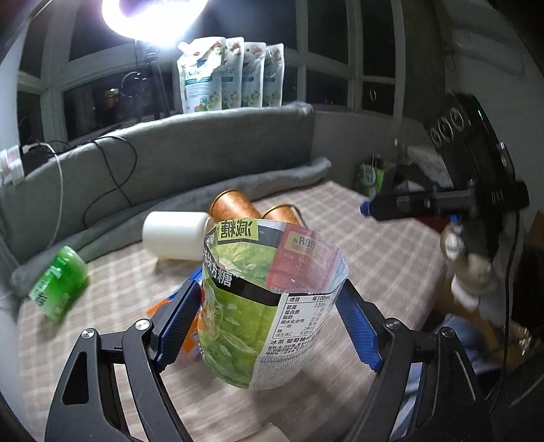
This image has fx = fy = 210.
I'm trying to tell which is farther from the camera, the spot at pixel 174,335 or the spot at pixel 322,246.
A) the spot at pixel 322,246
B) the spot at pixel 174,335
A
From the camera's viewpoint, is the spot at pixel 170,210 closer in than the spot at pixel 250,98?
A) Yes
B) No
A
Which one is deeper in the image, the spot at pixel 388,338 or the spot at pixel 209,55?
A) the spot at pixel 388,338
B) the spot at pixel 209,55
B
What's the distance to the spot at pixel 266,292 from the camera position?
A) 3 cm
B) 5 cm
C) 13 cm
D) 8 cm
D
